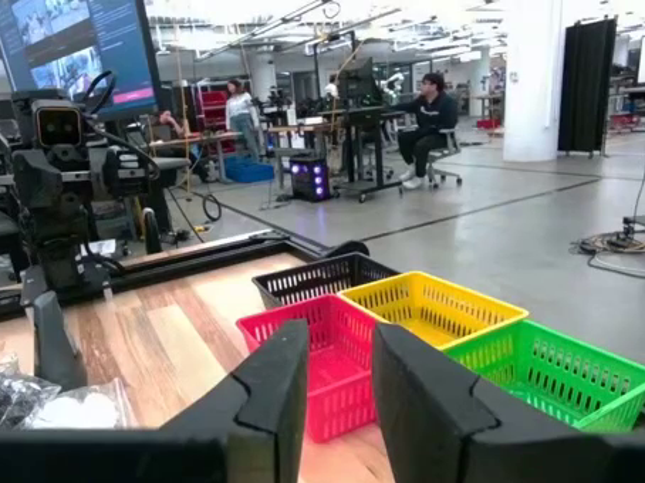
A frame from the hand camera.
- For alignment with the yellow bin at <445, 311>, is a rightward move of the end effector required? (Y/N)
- Y.
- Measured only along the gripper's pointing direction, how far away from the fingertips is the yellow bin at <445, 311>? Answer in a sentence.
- The approach-axis offset between the TCP and the yellow bin at <445, 311> is 34.5 cm.
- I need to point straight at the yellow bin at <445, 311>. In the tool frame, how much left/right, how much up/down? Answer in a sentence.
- To center the yellow bin at <445, 311> on the tool axis, the gripper moves 14.6 cm to the right and 17.2 cm down.
